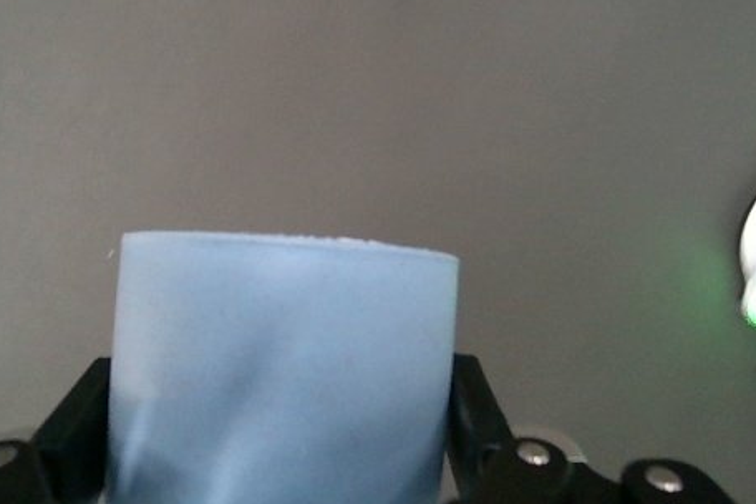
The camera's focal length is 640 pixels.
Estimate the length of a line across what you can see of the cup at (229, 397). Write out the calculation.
Physical size ≈ 6.7 cm
Edge pixels: (112, 391), (444, 409)
Size in pixels = √((444 - 112)² + (409 - 391)²) = 332 px
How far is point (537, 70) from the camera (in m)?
0.525
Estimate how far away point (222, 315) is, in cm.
11.2
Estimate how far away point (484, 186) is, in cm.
55.2
